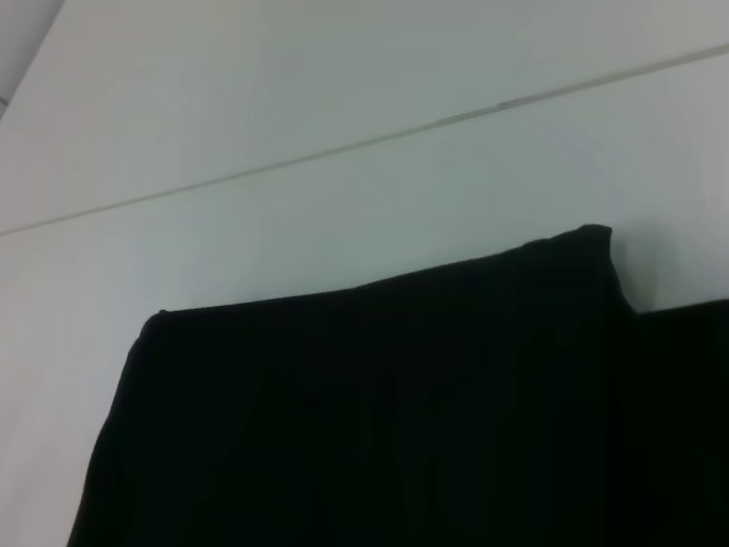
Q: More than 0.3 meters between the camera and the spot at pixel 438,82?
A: yep
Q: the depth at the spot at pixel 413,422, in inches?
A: 10.8
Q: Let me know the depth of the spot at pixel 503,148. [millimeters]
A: 331
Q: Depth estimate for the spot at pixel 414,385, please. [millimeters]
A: 283
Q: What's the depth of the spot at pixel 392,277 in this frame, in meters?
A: 0.318
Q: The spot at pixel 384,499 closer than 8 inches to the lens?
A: nope
